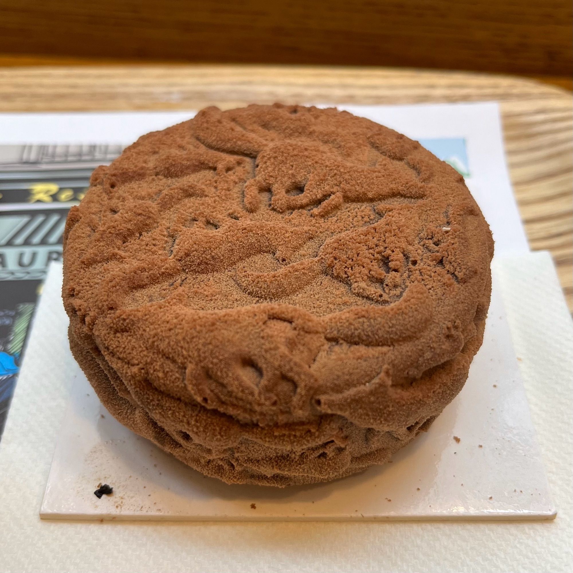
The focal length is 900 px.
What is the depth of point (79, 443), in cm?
19.2
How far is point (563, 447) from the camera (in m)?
0.194
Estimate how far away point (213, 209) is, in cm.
18.9
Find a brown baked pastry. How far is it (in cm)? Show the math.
Pixel: (276, 290)
Opposite edges: (63, 290), (489, 293)
Size in pixels = sqrt((489 - 63)^2 + (293 - 290)^2) = 426 px
True size: about 8.4 cm
Distance = focal length * true size / size in pixels = 900 * 8.4 / 426 = 17.7 cm
